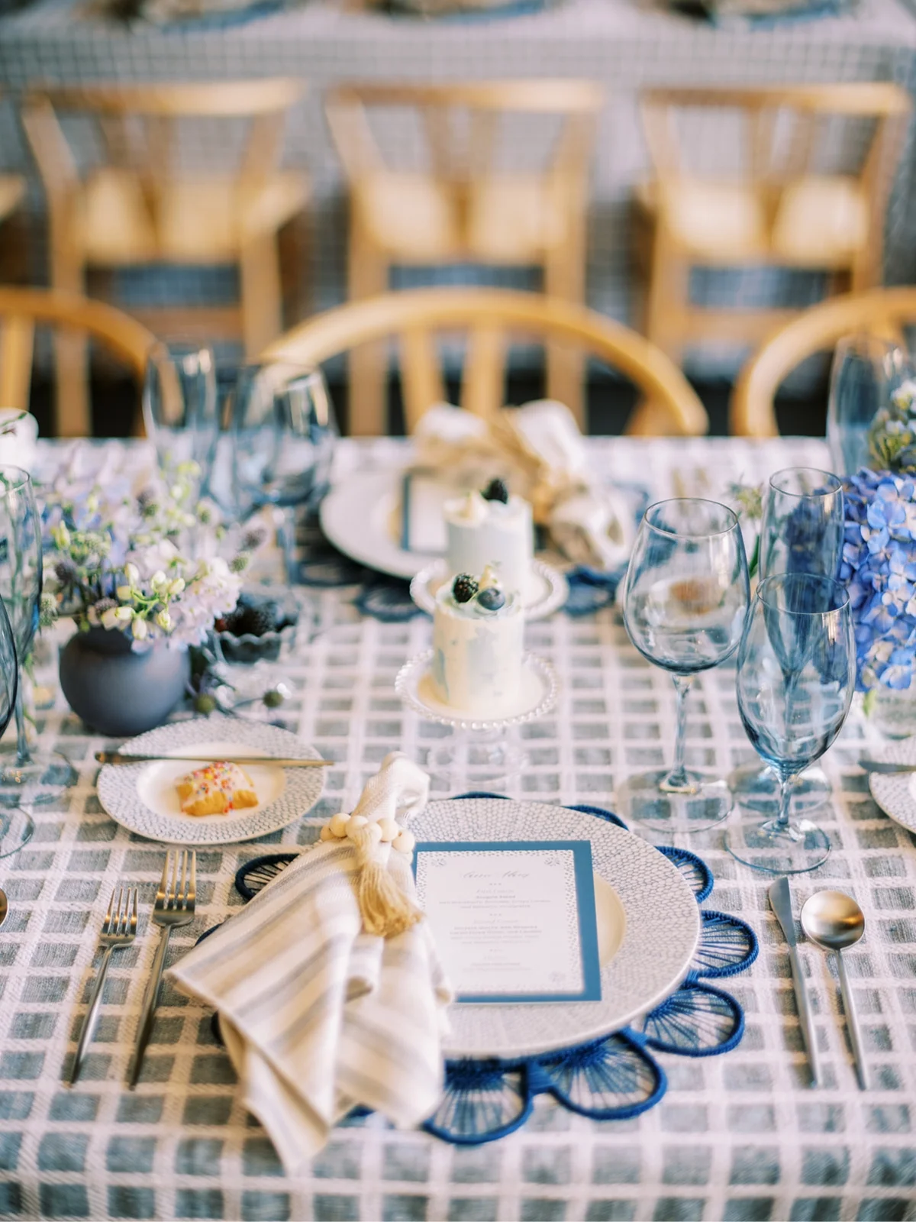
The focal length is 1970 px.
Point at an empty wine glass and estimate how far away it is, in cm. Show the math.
Position in the image: (794, 553)
Opposite edges: (775, 812), (806, 467)
Apparent span = sqrt((806 - 775)^2 + (812 - 467)^2) = 346 px
True span: about 27.5 cm
Depth = focal length * true span / apparent span = 1970 * 27.5 / 346 = 156.6 cm
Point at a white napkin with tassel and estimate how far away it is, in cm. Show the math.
Position in the image: (331, 983)
Opposite edges: (295, 1173), (390, 755)
Apparent span = sqrt((390 - 295)^2 + (1173 - 755)^2) = 429 px
True span: about 27.0 cm
Depth = focal length * true span / apparent span = 1970 * 27.0 / 429 = 124.0 cm
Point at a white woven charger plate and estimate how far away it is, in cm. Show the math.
Position in the image: (635, 952)
Opposite edges: (535, 803), (608, 1032)
Apparent span = sqrt((608 - 535)^2 + (1032 - 803)^2) = 240 px
True span: about 16.2 cm
Depth = focal length * true span / apparent span = 1970 * 16.2 / 240 = 133.0 cm
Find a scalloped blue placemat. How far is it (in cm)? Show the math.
Position in the image: (610, 1056)
Opposite edges: (214, 1026), (736, 1002)
Apparent span = sqrt((736 - 214)^2 + (1026 - 1002)^2) = 523 px
True span: about 33.2 cm
Depth = focal length * true span / apparent span = 1970 * 33.2 / 523 = 125.1 cm
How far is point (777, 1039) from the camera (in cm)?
127.1
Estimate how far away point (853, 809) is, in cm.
148.9
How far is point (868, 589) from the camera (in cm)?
149.2
